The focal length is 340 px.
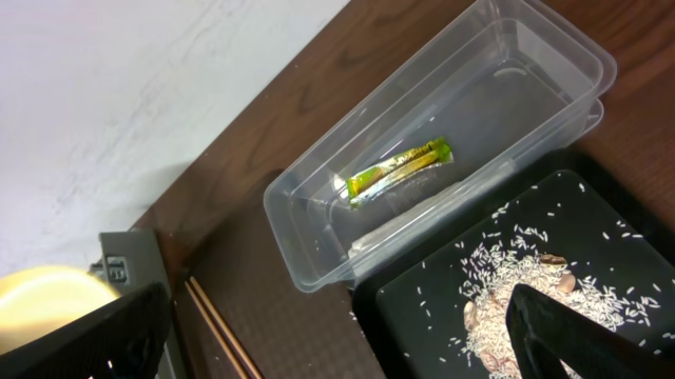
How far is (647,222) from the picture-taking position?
0.923 ft

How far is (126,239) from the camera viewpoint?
62.5 cm

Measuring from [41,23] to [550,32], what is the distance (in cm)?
50.9

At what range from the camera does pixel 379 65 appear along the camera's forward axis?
462 mm

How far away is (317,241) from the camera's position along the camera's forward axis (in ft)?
1.363

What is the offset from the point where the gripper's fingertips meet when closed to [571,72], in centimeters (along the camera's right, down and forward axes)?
(18.9, -12.8, 17.5)

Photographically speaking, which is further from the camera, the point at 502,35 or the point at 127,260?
the point at 127,260

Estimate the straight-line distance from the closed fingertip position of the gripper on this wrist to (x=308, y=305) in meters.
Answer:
0.376

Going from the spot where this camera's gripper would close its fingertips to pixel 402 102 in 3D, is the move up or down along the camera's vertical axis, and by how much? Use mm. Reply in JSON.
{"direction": "up", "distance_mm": 126}

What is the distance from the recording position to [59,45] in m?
0.402

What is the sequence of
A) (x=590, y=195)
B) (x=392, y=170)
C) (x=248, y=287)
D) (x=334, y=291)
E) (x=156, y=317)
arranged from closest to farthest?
1. (x=156, y=317)
2. (x=590, y=195)
3. (x=392, y=170)
4. (x=334, y=291)
5. (x=248, y=287)

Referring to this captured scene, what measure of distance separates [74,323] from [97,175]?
0.621 m

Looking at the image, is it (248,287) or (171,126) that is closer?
(248,287)

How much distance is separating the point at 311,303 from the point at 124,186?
429mm

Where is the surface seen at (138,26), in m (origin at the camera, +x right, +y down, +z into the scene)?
(-0.242, -0.200, 0.419)

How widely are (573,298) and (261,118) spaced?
0.479 m

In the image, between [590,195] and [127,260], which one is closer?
[590,195]

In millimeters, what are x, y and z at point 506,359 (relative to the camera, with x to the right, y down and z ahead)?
(161, 160, 316)

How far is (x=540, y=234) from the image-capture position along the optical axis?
32.1 centimetres

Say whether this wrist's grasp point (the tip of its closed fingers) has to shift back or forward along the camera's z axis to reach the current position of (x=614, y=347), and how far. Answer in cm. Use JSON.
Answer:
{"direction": "back", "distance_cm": 3.6}

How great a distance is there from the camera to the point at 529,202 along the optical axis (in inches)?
13.04

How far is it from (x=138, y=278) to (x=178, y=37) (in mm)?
407

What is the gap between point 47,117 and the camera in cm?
46.5

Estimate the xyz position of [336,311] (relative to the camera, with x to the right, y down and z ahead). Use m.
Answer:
(0.003, 0.153, 0.424)

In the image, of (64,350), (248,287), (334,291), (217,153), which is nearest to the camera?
(64,350)

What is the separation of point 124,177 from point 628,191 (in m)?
0.707

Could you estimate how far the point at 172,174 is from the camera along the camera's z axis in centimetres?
65.6
